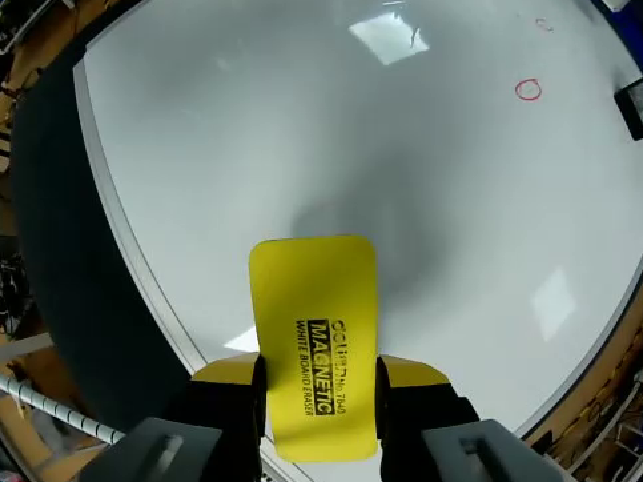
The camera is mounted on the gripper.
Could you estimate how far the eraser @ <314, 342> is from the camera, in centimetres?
approximately 9.4 cm
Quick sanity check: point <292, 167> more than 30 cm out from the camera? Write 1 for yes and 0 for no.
0
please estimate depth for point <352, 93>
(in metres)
approximately 0.172 m
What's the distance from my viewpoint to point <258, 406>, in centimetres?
approximately 7.9 cm
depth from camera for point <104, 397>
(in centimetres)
approximately 16.3 cm
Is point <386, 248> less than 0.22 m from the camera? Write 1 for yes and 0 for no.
1
